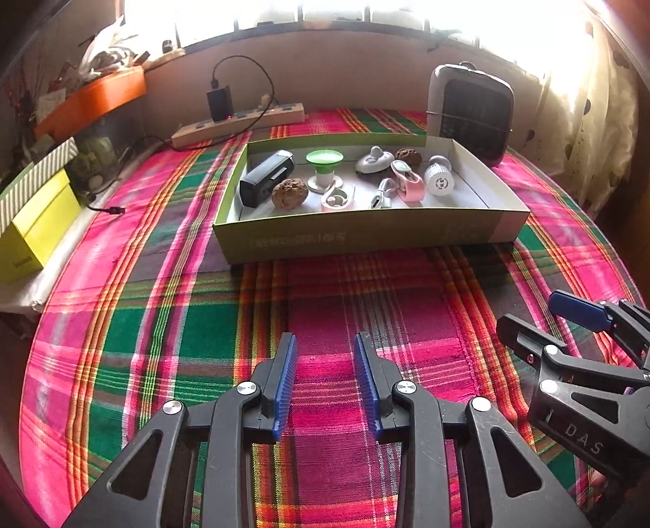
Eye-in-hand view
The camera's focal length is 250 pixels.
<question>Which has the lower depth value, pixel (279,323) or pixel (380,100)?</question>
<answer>pixel (279,323)</answer>
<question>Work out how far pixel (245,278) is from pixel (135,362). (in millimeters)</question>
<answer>96</answer>
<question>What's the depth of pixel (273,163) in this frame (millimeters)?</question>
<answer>207</answer>
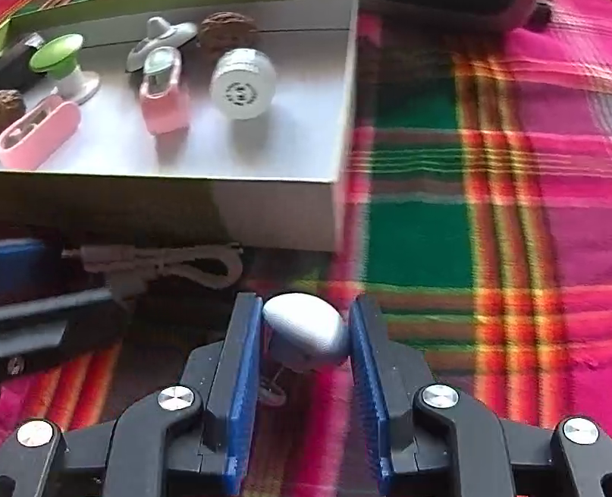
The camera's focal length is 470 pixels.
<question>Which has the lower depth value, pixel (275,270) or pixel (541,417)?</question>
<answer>pixel (541,417)</answer>
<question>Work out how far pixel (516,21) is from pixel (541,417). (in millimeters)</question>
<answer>195</answer>
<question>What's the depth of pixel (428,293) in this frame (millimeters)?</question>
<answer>146</answer>
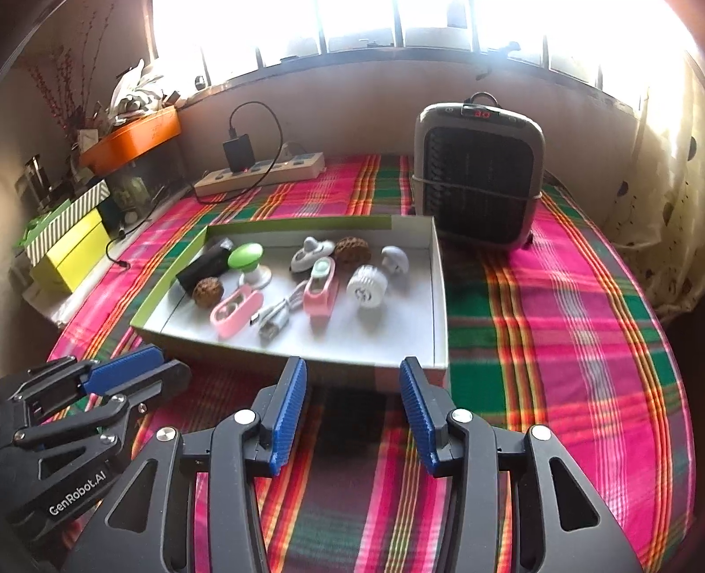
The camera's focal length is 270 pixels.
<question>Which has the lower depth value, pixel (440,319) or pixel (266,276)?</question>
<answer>pixel (440,319)</answer>
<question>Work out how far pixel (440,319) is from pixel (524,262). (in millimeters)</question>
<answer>135</answer>
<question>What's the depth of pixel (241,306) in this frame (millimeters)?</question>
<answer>199</answer>
